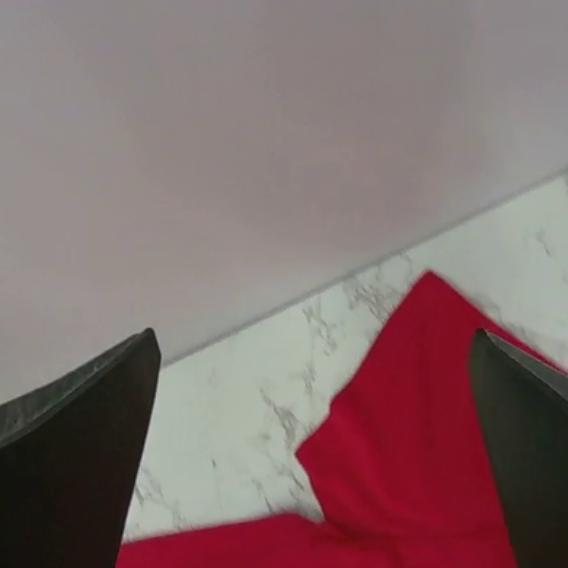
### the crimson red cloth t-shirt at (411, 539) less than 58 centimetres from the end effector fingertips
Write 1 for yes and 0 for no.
1

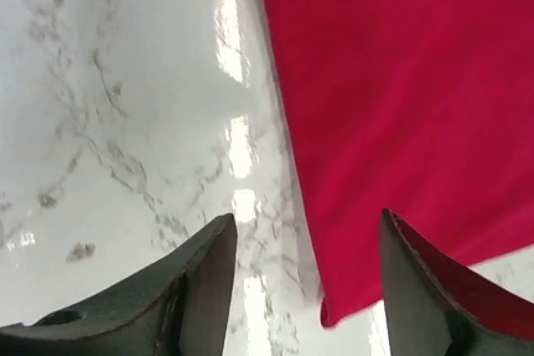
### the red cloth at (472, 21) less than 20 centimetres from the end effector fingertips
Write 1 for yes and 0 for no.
1

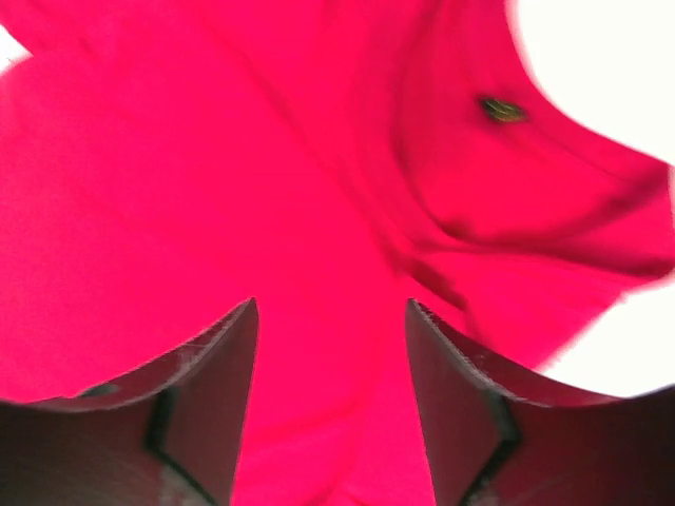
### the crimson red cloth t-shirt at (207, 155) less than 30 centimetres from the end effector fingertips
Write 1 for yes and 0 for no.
1

